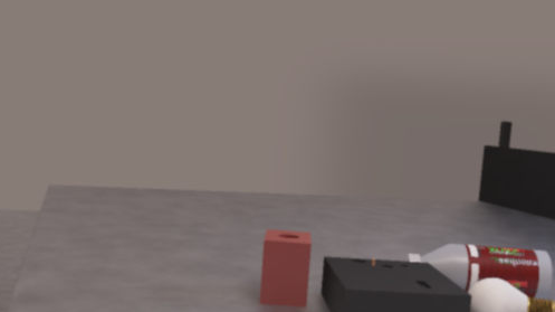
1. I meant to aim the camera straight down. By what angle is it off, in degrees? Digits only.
87
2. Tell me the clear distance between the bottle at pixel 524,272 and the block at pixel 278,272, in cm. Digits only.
12.9
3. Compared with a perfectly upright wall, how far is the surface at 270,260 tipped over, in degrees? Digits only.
0
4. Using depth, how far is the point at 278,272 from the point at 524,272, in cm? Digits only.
30.4
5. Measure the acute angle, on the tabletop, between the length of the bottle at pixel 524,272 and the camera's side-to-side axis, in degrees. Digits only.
2
